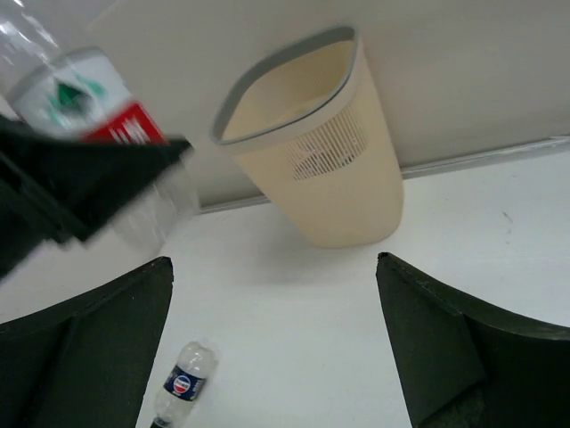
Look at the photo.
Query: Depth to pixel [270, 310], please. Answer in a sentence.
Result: In camera coordinates, pixel [270, 310] has a depth of 65.7 cm.
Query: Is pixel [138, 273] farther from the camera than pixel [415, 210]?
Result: Nope.
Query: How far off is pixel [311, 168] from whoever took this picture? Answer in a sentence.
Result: Measured from the camera, pixel [311, 168] is 50.5 cm away.
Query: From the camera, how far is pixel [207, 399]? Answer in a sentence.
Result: The range from the camera to pixel [207, 399] is 60.0 cm.
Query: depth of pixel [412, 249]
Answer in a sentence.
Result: Pixel [412, 249] lies at roughly 58.9 cm from the camera.
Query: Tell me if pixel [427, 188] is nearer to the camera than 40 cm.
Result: Nope.
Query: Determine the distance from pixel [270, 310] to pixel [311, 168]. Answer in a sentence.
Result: A straight line from pixel [270, 310] to pixel [311, 168] would be 29.5 cm long.
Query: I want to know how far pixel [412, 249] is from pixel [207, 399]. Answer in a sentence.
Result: The real-world distance between pixel [412, 249] and pixel [207, 399] is approximately 43.5 cm.
